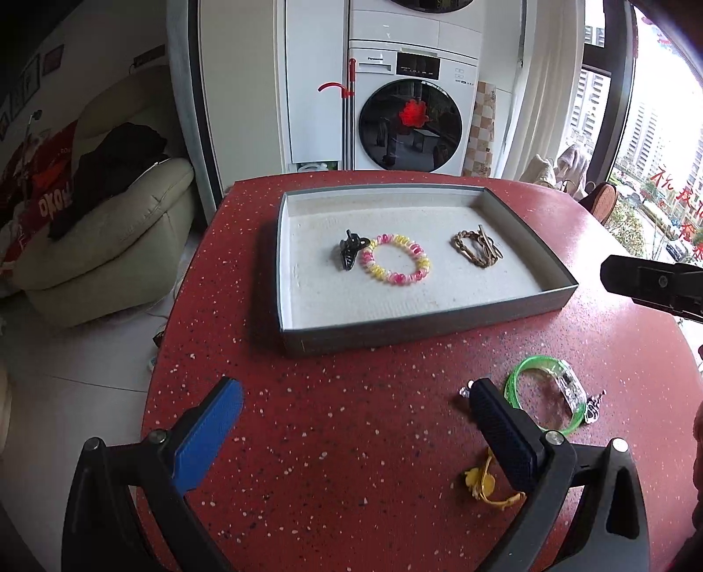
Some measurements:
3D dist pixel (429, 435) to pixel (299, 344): 10.8 centimetres
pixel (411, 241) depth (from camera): 27.3 centimetres
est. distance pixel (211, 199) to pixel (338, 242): 90.7 centimetres
